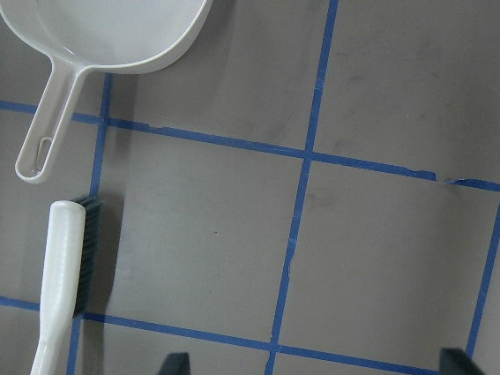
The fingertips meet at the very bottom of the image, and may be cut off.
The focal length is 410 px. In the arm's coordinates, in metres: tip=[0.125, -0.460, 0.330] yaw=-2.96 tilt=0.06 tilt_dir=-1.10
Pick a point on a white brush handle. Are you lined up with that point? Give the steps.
White brush handle: at (65, 231)
Going straight down, the gripper lands at: (298, 251)
Error right in the picture ≈ -0.251 m
Error up in the picture ≈ 0.032 m
Picture right, in the arm's axes = (cos(yaw), sin(yaw)) = (cos(-2.96), sin(-2.96)) = (-0.984, -0.181)
Picture up, in the arm's axes = (-sin(yaw), cos(yaw)) = (0.181, -0.984)
Move = error right × picture right + error up × picture up = -0.251 × (-0.984, -0.181) + 0.032 × (0.181, -0.984) = (0.253, 0.014) m
Target = tip + move = (0.125, -0.460) + (0.253, 0.014) = (0.378, -0.446) m
Distance to move = √(0.253² + 0.014²) = 0.253 m
Lined up (within 0.02 m)? 0.253 ≥ 0.02, so no
